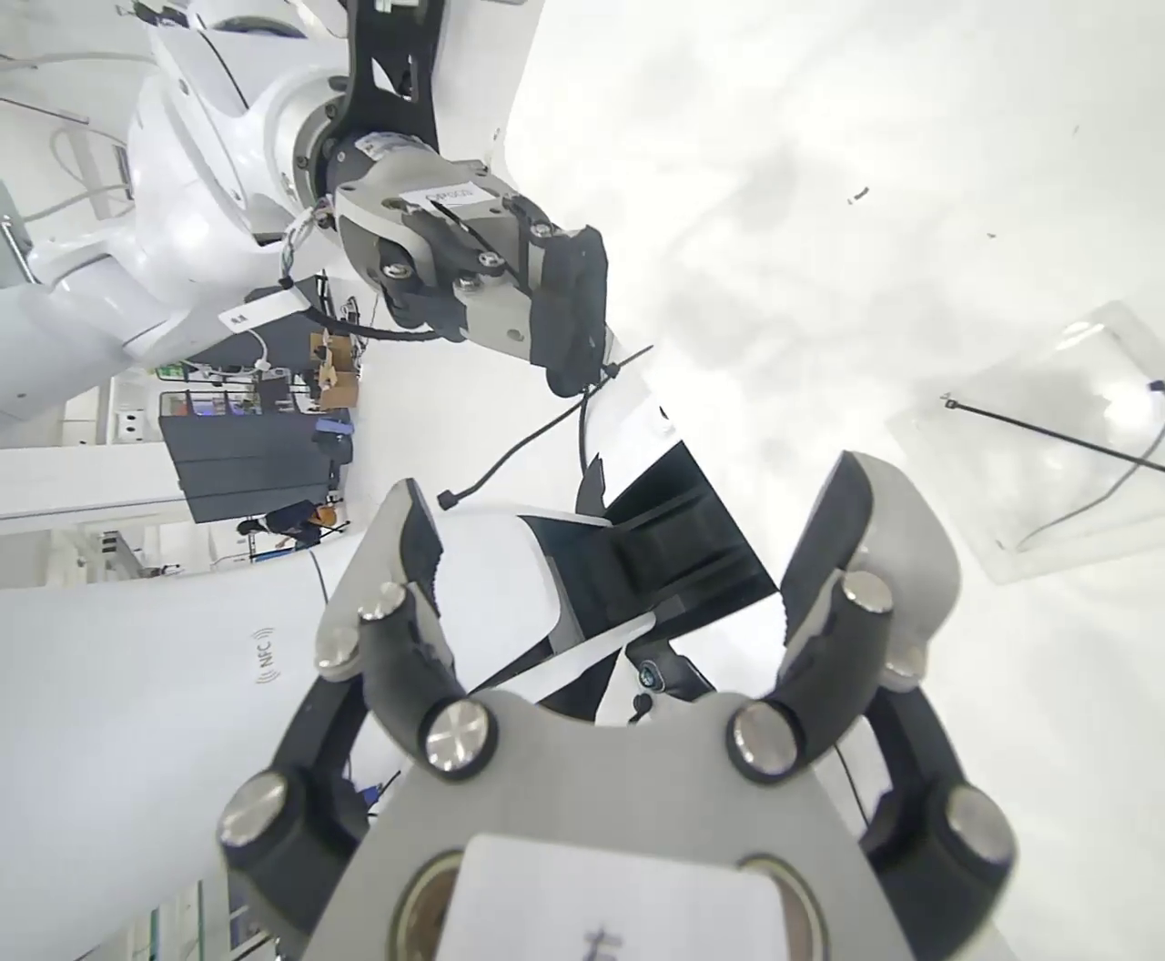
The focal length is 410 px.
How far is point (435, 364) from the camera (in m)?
2.642
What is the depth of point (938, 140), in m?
0.223
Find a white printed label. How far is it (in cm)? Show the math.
Location: (523, 899)
Endpoints: (452, 897), (779, 897)
Apparent size = 779 - 452 = 327 px
Real size ≈ 3.6 cm
Depth = focal length * real size / apparent size = 410 * 3.6 / 327 = 4.5 cm
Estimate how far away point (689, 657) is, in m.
0.778
